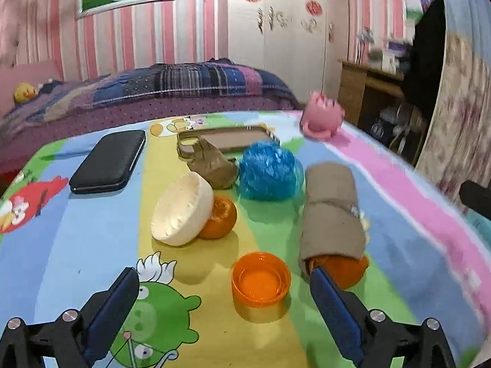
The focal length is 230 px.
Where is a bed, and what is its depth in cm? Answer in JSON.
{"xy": [157, 90], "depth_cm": 92.3}
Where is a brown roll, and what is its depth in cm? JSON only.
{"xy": [331, 214], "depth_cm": 15.7}
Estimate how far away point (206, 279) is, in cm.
15.6
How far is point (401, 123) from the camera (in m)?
1.377
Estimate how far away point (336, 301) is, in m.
0.080
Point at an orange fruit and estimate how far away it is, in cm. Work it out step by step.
Location: (220, 218)
Opposite edges: (212, 239), (229, 199)
Size in pixels = √((229 - 212)² + (239 - 199)²) = 43 px
True size ≈ 3.4 cm
Distance = focal length × true size / size in pixels = 230 × 3.4 / 43 = 18.2 cm
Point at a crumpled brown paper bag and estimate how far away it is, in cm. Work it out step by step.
Location: (212, 163)
Opposite edges: (193, 151), (234, 183)
Size in pixels = √((234 - 193)² + (183 - 151)²) = 52 px
True size ≈ 5.5 cm
Distance = focal length × true size / size in pixels = 230 × 5.5 / 52 = 24.3 cm
